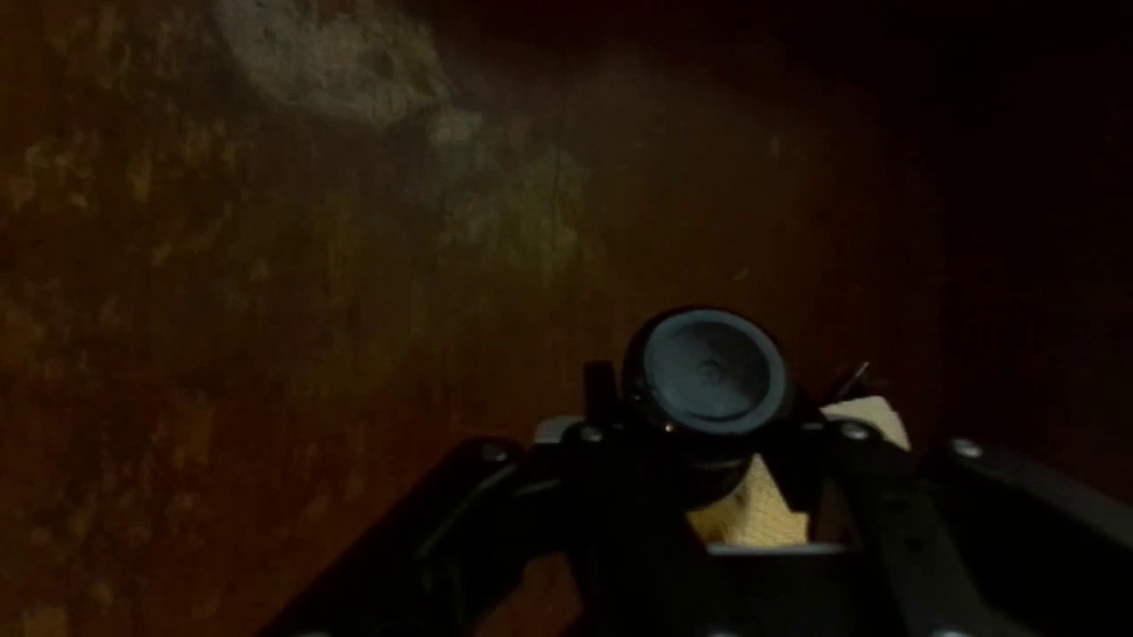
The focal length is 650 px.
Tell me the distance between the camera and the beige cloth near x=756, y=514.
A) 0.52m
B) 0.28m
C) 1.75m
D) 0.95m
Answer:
B
